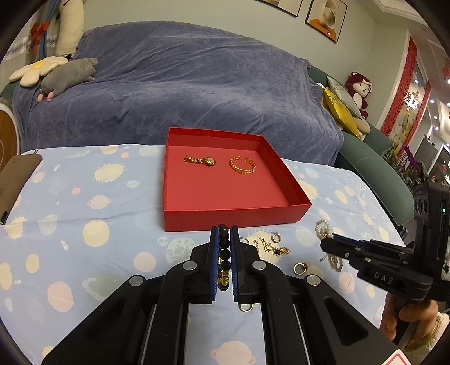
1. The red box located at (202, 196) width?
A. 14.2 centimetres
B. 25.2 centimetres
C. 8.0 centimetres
B.
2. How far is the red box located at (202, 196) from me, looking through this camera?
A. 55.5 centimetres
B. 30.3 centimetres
B.
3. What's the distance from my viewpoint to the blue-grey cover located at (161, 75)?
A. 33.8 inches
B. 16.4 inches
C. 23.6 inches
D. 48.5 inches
A.
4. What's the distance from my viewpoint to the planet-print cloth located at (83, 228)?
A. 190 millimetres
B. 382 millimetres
A.
